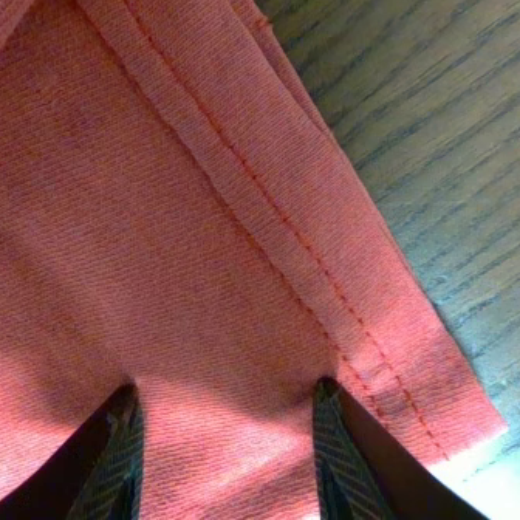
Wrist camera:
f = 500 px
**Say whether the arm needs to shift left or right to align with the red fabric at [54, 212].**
left

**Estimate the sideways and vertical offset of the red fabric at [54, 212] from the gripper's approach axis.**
0.028 meters to the left / 0.041 meters up

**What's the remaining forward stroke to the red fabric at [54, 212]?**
0.005 meters

